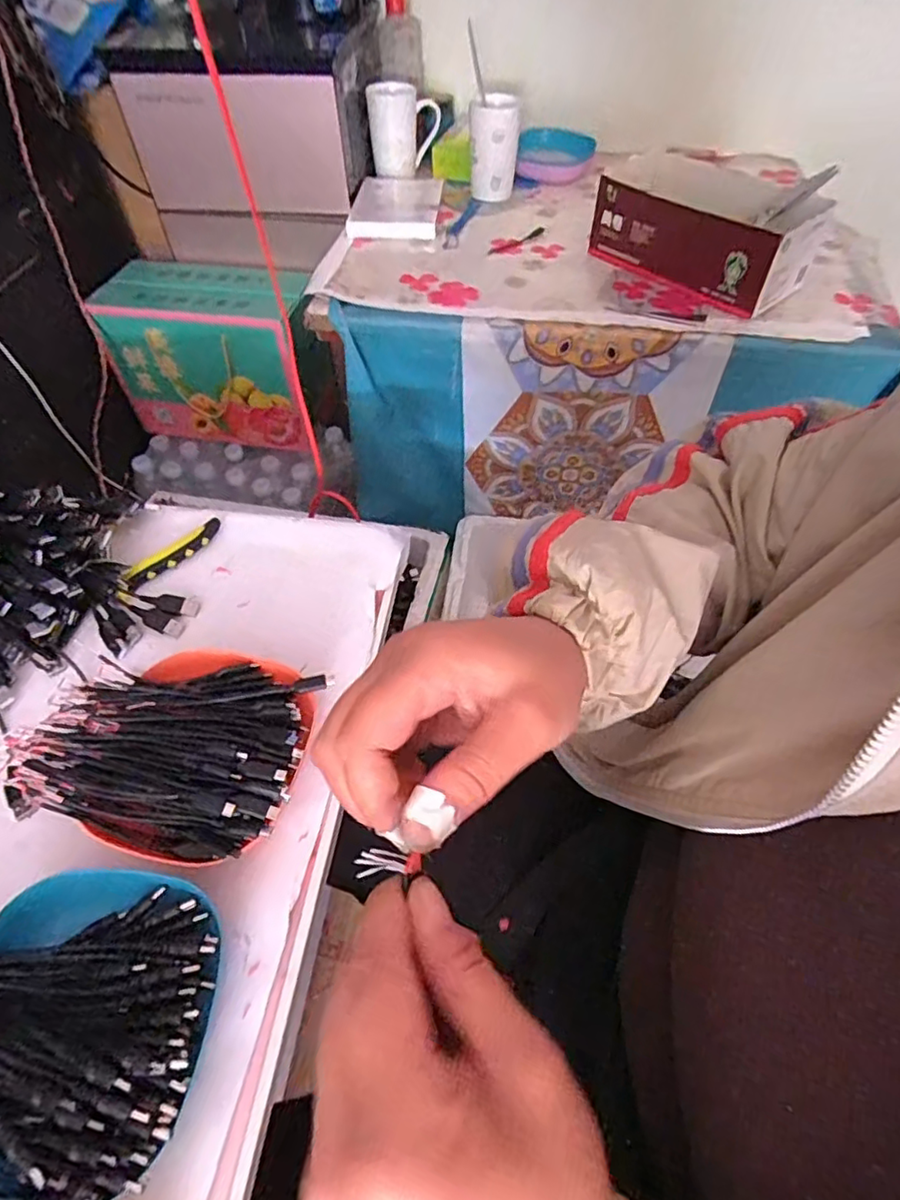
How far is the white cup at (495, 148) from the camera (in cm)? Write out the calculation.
Edge pixels: (495, 92), (495, 203)
Real span ≈ 17.2 cm
Span in pixels = 203 - 92 = 111 px
Focal length ≈ 590 px
Depth = focal length * real span / span in pixels = 590 * 17.2 / 111 = 91.4 cm
